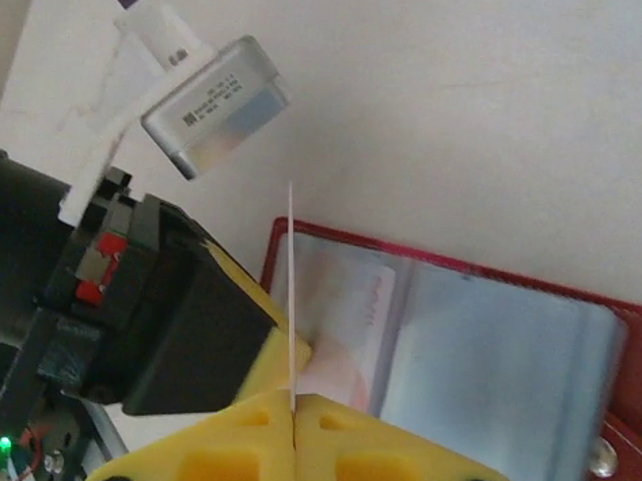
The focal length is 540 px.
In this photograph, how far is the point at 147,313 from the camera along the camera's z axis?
17.2 centimetres

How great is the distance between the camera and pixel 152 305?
0.172 m

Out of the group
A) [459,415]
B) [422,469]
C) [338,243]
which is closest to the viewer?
[422,469]

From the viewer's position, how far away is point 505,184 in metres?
0.184

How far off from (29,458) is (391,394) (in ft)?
1.008

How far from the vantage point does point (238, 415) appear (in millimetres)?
81

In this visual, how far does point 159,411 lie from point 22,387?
0.161ft

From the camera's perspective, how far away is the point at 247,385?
0.187m

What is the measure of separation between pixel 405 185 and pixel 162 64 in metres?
0.100

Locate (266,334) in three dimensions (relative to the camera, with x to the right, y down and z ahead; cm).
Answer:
(-1.9, 3.3, 18.5)

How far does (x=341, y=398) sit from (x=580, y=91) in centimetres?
13.4

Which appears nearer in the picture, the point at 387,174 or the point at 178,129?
the point at 178,129

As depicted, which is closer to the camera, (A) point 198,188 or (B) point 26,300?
(B) point 26,300

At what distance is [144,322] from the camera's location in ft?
0.566

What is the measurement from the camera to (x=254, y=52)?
15.1 centimetres

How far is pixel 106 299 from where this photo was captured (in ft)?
0.468

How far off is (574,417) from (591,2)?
128 mm

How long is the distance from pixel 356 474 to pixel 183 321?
0.365ft

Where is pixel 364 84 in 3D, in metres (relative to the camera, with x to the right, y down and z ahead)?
(0.018, -0.066, 0.227)

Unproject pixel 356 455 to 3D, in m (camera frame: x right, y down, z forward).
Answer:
(0.005, 0.029, 0.071)

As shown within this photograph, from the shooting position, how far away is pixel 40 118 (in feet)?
1.480

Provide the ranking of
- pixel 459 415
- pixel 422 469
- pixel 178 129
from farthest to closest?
pixel 459 415, pixel 178 129, pixel 422 469

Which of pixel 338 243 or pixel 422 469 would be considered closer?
pixel 422 469
